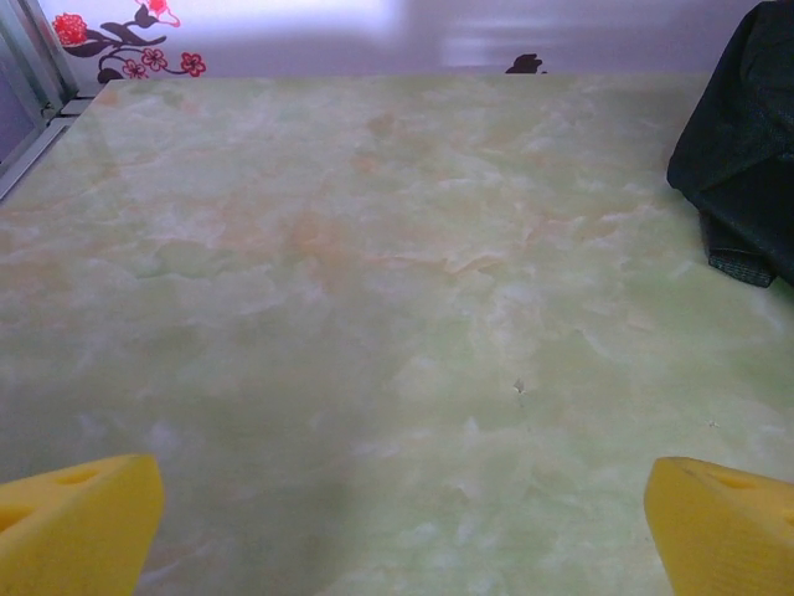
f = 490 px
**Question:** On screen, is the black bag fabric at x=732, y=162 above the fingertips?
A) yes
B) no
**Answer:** A

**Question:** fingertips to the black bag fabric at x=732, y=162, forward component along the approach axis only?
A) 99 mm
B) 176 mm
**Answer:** B

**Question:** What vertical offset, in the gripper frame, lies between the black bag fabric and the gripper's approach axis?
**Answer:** up 14 mm

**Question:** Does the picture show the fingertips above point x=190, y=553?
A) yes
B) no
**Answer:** A

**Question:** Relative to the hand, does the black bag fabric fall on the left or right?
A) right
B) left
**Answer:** A

